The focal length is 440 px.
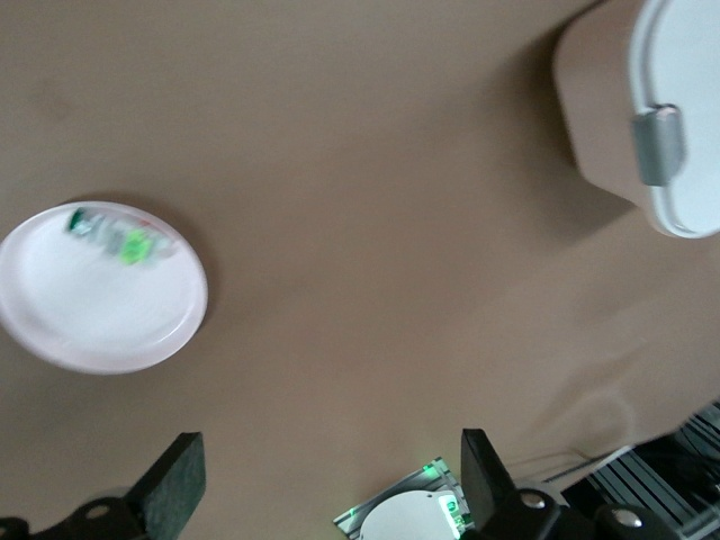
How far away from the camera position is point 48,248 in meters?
0.414

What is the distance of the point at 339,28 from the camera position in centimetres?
40.4

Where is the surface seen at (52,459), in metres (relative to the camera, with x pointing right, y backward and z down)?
(-0.366, -0.508, 0.217)

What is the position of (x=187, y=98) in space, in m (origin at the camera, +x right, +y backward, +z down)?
(-0.161, -0.396, -0.161)

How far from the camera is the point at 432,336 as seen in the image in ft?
1.882

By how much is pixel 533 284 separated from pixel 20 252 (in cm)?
57.6

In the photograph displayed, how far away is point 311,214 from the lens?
0.467 metres

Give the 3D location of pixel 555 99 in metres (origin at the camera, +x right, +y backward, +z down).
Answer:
(0.214, -0.483, -0.196)

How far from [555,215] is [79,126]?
522 mm

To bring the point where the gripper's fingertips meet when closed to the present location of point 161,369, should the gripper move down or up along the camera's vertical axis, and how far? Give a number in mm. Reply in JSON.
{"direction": "down", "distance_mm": 46}

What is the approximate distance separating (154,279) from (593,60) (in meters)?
0.469

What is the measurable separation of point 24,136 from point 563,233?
0.586 metres

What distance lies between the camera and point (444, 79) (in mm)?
446

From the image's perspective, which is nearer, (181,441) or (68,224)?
(181,441)

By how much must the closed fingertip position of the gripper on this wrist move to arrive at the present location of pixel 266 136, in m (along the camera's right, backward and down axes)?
(-0.085, -0.261, -0.197)

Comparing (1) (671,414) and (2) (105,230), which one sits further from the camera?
(1) (671,414)

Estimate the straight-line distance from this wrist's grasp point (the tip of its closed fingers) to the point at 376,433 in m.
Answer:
0.484

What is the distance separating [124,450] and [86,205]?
30.9 centimetres

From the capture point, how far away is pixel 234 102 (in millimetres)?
406

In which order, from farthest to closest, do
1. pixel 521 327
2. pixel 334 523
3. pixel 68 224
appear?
pixel 334 523
pixel 521 327
pixel 68 224

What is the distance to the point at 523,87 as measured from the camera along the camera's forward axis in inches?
18.47

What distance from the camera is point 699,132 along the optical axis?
0.366m

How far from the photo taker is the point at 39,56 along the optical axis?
357mm

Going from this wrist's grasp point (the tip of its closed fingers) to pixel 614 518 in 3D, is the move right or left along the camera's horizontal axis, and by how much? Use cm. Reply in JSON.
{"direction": "right", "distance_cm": 6.6}

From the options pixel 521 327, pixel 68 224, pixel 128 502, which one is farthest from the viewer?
pixel 521 327

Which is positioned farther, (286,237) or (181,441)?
(286,237)

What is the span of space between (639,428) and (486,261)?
0.499m
